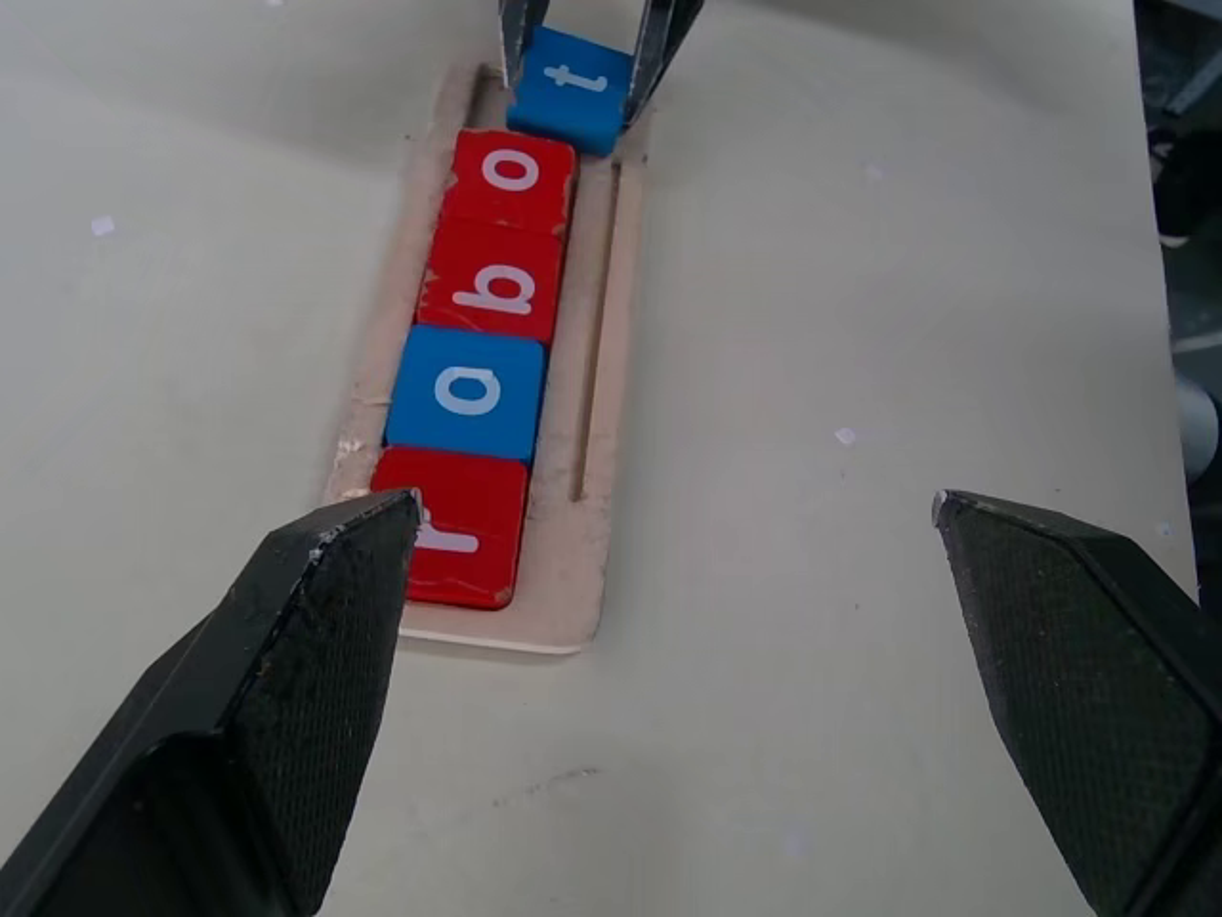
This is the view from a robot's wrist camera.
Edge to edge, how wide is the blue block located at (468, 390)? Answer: 30 mm.
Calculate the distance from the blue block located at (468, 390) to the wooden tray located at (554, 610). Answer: 49 mm.
